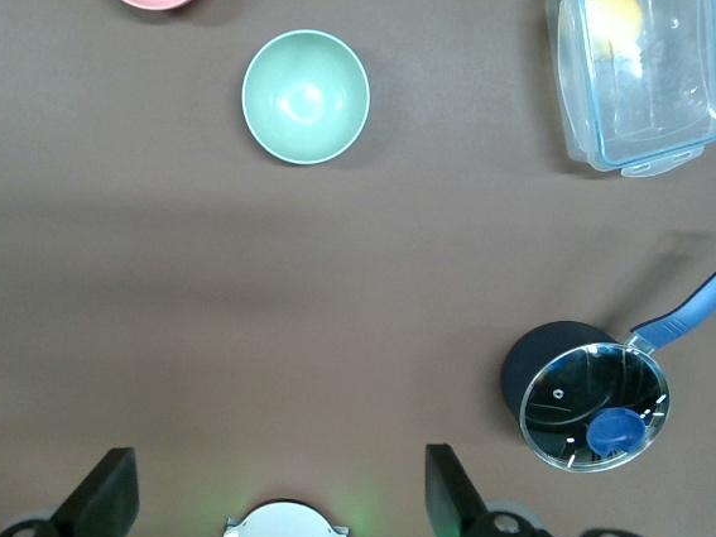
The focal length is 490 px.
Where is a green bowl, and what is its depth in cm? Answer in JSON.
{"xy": [304, 89], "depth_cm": 55.2}
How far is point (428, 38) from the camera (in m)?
0.544
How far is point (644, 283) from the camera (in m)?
0.608
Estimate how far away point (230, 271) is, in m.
0.617
